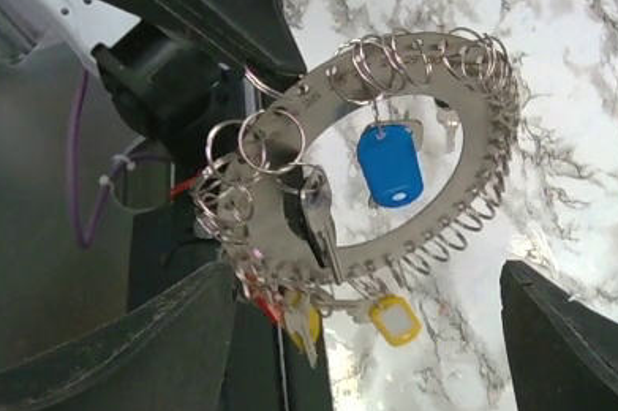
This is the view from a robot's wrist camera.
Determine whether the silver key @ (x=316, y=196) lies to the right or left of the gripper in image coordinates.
left
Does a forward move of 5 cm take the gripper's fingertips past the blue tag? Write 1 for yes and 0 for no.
0
